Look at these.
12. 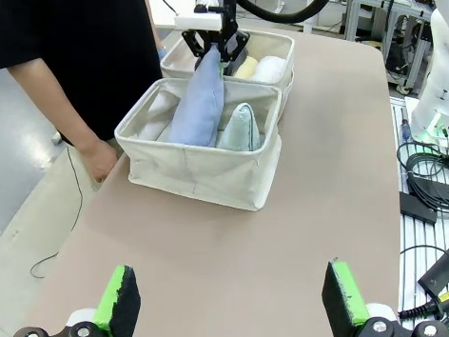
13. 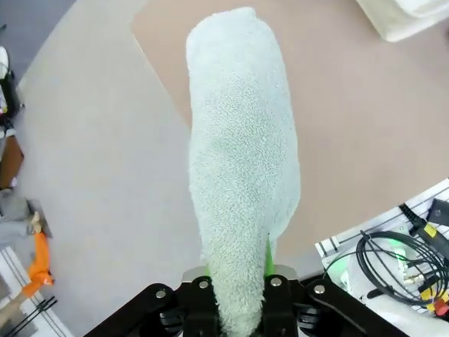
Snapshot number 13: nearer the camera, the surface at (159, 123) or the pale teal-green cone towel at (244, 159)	The pale teal-green cone towel at (244, 159).
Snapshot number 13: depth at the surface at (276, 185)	15 cm.
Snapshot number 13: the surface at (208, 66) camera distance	16 cm.
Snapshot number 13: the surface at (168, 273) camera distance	178 cm.
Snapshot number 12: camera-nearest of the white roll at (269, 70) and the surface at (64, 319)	The surface at (64, 319).
